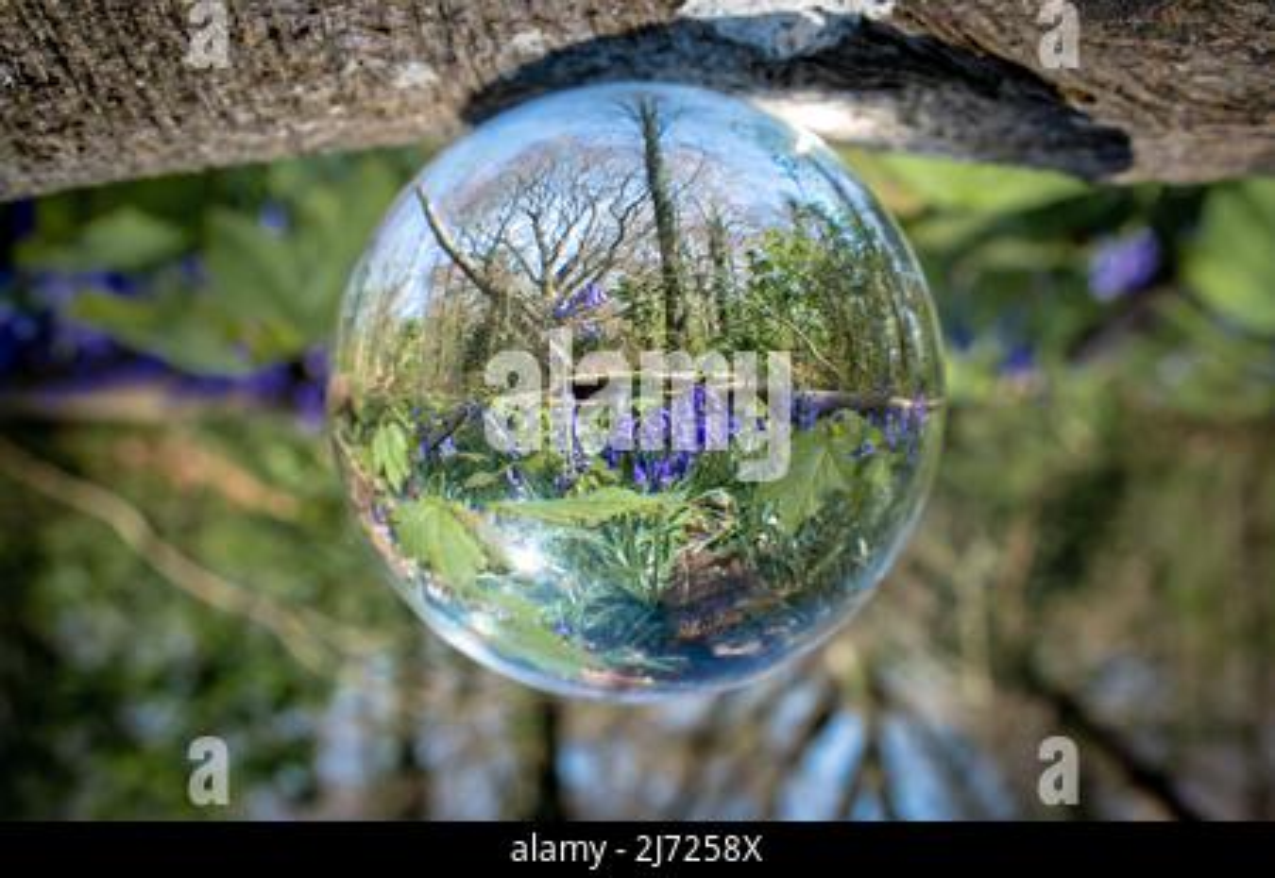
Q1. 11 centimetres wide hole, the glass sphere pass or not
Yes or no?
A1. yes

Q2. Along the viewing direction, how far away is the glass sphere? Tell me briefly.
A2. Depth: 27.3 centimetres.

